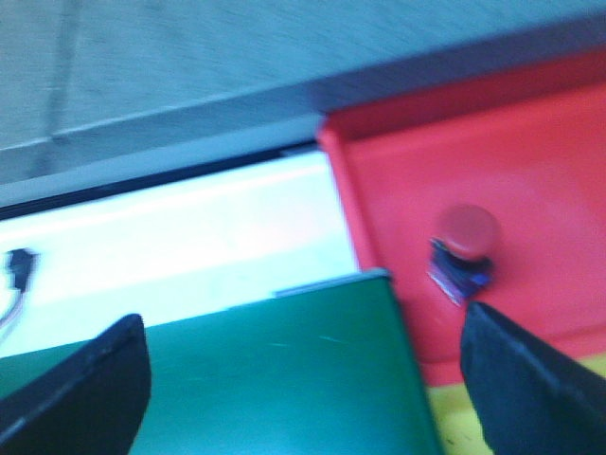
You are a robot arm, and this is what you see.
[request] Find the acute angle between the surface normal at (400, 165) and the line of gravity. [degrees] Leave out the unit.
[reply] 0
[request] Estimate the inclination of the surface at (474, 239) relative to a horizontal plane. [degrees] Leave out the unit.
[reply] 6
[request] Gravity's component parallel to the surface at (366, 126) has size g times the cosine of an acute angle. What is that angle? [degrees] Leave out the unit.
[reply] 6
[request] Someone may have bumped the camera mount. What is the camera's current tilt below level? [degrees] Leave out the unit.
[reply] 58
